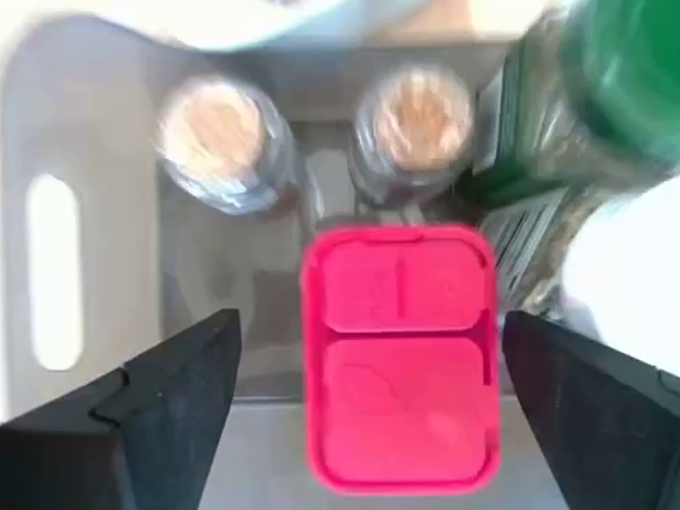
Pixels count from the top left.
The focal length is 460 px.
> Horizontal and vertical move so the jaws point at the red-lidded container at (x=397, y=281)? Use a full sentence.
To point right at the red-lidded container, I need to shift 2 millimeters to the right and 20 millimeters up.
